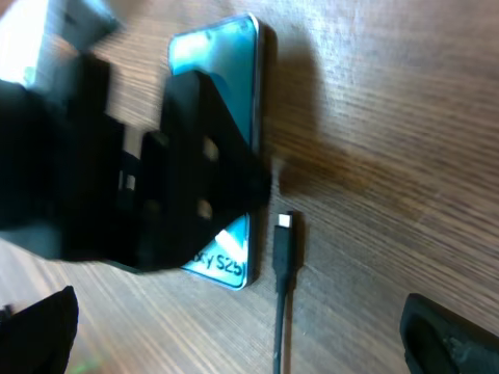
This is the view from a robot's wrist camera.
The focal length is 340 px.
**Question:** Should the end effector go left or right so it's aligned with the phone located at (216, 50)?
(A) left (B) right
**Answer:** (A) left

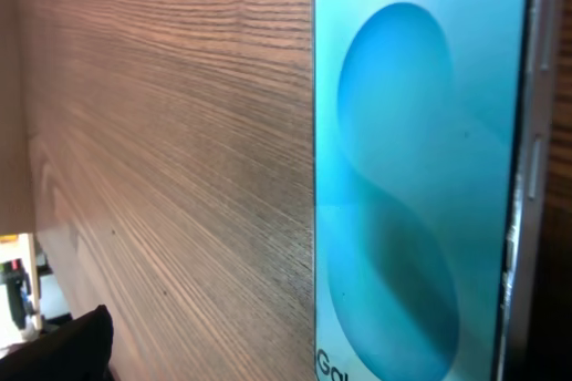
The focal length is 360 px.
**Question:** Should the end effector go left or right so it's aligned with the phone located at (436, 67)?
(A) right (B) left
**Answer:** (A) right

